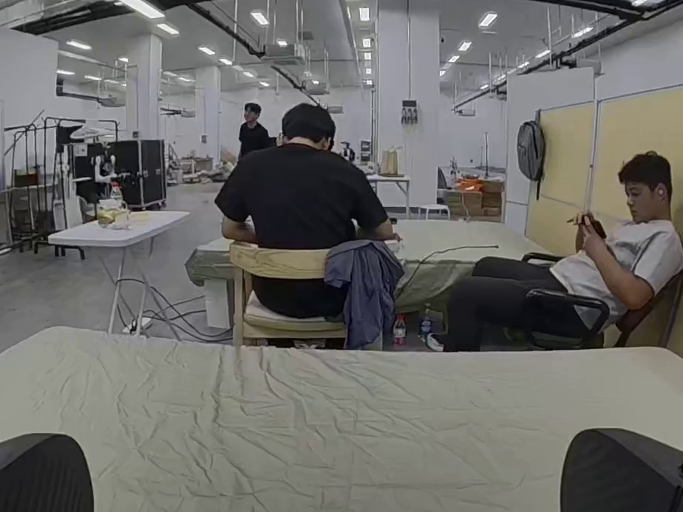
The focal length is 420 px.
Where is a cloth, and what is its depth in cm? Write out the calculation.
Position in the image: (364, 267)
Edges: (352, 241), (383, 335)
Apparent size = √((383 − 352)² + (335 − 241)²) = 99 px
Real size ≈ 33.4 cm
Depth = focal length × real size ÷ apparent size = 420 × 33.4 ÷ 99 = 141.7 cm
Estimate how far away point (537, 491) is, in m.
0.565
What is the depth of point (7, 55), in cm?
443.2
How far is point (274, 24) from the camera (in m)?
7.355
